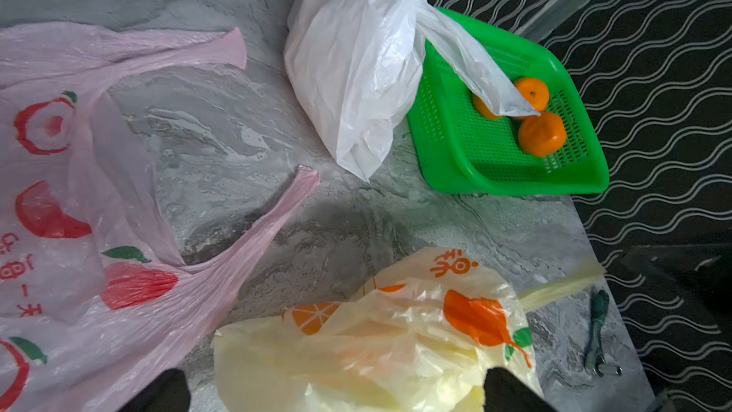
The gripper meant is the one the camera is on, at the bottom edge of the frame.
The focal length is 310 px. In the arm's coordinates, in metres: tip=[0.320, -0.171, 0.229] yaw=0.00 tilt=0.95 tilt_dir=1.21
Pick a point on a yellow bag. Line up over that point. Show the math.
Yellow bag: pixel (369, 369)
Going straight down, the gripper lands at: (232, 365)
Error right in the picture ≈ 0.057 m
Error up in the picture ≈ 0.001 m
Picture right, in the arm's axes = (cos(yaw), sin(yaw)) = (cos(0.00), sin(0.00)) = (1.000, 0.000)
Picture up, in the arm's axes = (-sin(yaw), cos(yaw)) = (0.000, 1.000)
Move = error right × picture right + error up × picture up = 0.057 × (1.000, 0.000) + 0.001 × (0.000, 1.000) = (0.057, 0.001) m
New position = tip + move = (0.320, -0.171) + (0.057, 0.001) = (0.377, -0.170) m
Distance to move = √(0.057² + 0.001²) = 0.057 m
Lined up before moving (within 0.02 m)? 0.057 ≥ 0.02, so no
